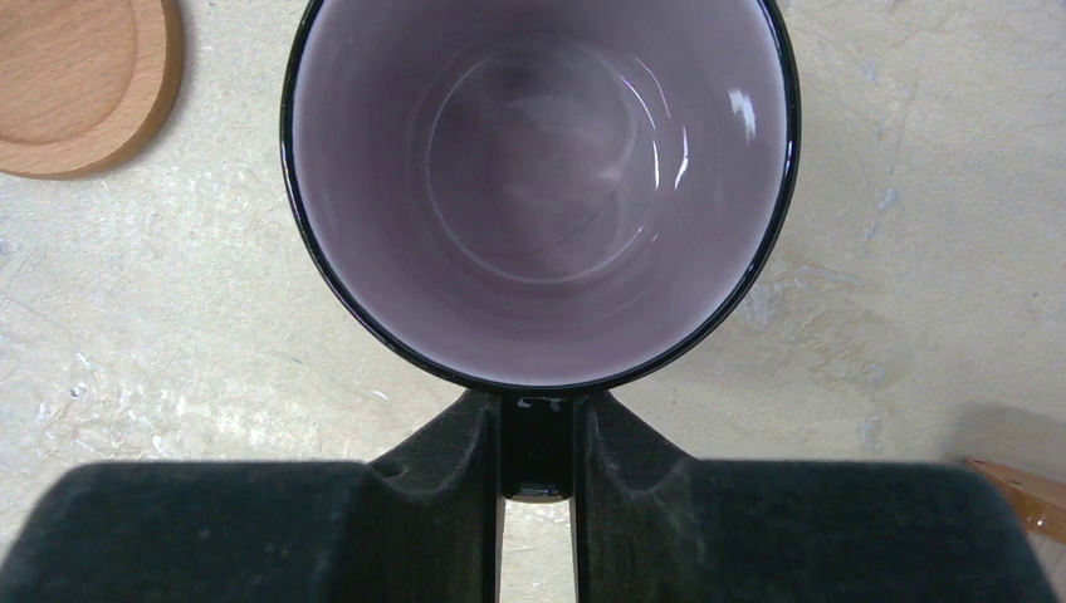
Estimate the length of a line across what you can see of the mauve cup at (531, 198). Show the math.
Real size ≈ 8.8 cm
Edges: (292, 198), (788, 198)
Size in the image = 788 - 292 = 496 px
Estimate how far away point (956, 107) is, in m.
0.187
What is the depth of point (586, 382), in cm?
10.2
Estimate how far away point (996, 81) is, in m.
0.186
